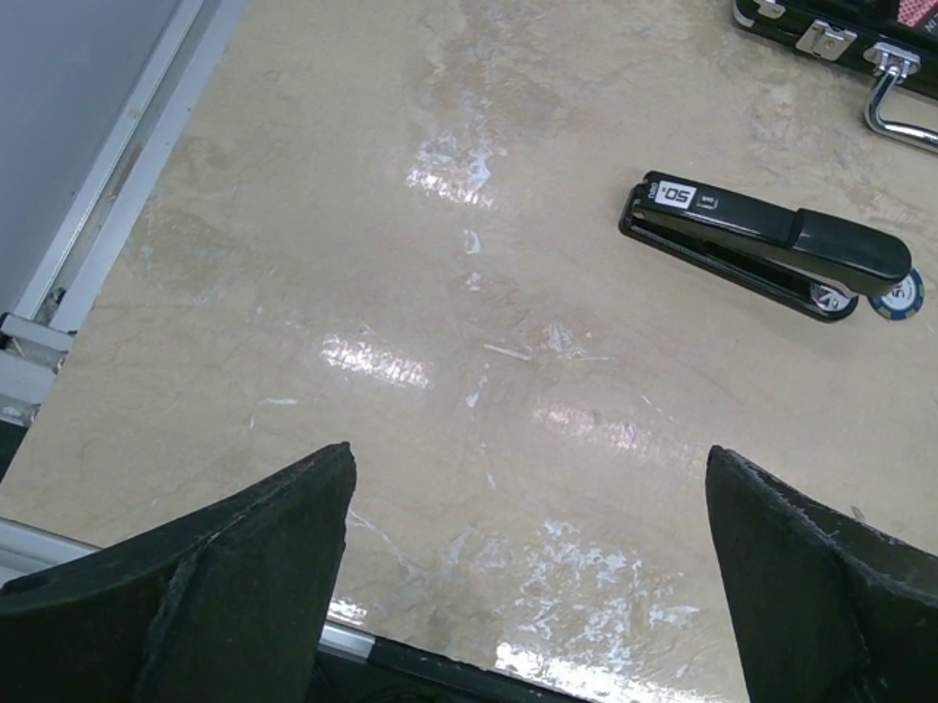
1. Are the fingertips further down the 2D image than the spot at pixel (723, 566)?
no
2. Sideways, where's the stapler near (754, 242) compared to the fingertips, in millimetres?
right: 107 mm
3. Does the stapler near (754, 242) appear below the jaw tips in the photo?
no
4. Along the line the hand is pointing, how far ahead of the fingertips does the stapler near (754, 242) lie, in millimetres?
180 mm
